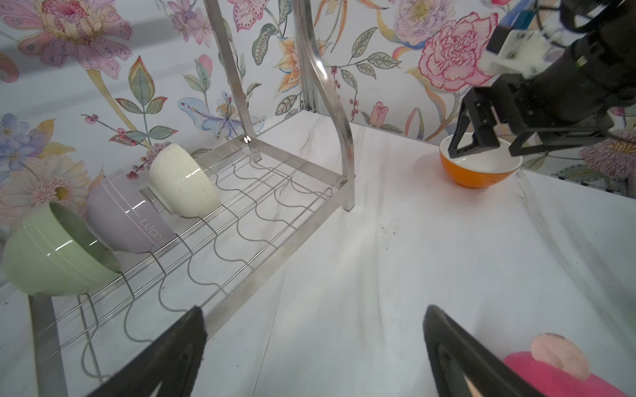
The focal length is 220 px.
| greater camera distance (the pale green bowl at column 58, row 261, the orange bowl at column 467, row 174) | the orange bowl |
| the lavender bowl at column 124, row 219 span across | 0.069 m |
